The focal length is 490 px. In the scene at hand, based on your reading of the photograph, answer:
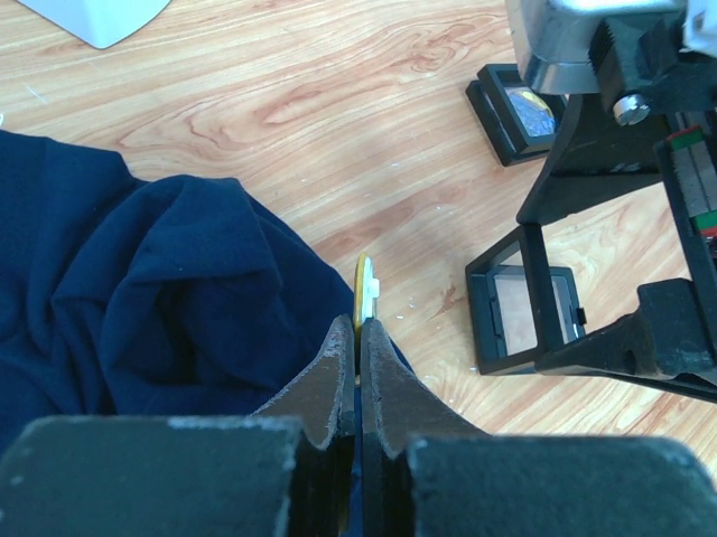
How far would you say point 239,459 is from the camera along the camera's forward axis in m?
0.03

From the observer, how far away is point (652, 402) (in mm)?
321

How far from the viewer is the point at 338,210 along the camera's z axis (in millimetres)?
297

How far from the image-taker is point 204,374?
207mm

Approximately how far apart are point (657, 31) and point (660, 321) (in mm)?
67

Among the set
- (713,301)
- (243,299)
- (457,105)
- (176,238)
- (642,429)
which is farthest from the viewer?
(457,105)

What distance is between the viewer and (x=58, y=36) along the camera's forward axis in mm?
279

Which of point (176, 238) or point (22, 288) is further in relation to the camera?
point (22, 288)

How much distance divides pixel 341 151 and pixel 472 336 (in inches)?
5.62

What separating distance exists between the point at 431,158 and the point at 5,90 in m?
0.25

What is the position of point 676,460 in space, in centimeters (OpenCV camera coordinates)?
(2.2, 1.3, 3.3)

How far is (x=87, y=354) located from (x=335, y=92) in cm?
22.0

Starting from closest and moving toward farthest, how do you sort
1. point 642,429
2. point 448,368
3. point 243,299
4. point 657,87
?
point 657,87, point 243,299, point 448,368, point 642,429

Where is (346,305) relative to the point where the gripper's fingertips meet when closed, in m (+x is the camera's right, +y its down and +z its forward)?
(-0.006, 0.000, 0.100)

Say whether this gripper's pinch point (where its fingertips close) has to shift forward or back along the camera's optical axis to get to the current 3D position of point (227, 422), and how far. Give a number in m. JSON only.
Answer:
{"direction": "back", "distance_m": 0.114}

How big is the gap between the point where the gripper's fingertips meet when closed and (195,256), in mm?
62

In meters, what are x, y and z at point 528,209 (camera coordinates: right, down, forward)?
(0.082, -0.028, 0.232)

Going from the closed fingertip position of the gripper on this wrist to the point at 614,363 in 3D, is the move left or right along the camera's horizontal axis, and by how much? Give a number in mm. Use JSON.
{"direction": "right", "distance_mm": 86}

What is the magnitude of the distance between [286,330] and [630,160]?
169mm

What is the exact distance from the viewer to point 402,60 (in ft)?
1.17

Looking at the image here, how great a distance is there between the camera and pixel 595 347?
0.17 metres

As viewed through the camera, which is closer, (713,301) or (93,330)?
(713,301)

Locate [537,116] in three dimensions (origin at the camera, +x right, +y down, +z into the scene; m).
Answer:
(0.133, -0.113, 0.358)

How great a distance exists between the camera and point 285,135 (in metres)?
0.30

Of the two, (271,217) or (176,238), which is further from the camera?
(271,217)

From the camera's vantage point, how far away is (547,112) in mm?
366

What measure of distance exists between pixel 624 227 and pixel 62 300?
37.1 cm
